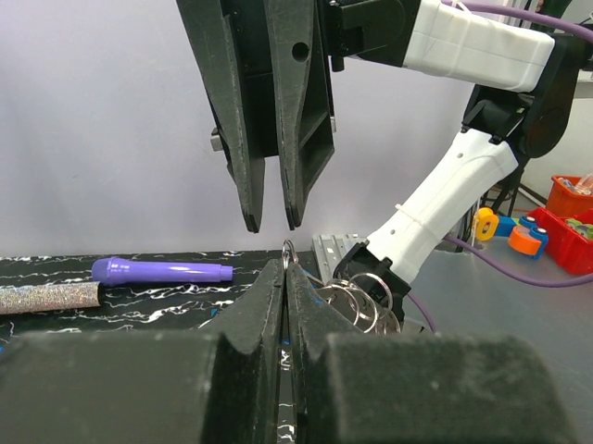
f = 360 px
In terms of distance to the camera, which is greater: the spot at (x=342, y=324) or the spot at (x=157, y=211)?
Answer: the spot at (x=157, y=211)
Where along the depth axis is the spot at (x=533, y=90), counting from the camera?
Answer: 14.6 inches
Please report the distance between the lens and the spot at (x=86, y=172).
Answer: 25.4 inches
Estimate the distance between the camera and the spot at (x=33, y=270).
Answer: 25.8 inches
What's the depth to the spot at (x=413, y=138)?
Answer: 26.4 inches
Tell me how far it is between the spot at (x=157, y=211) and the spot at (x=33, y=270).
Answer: 9.6 inches
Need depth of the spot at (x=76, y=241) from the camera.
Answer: 28.3 inches
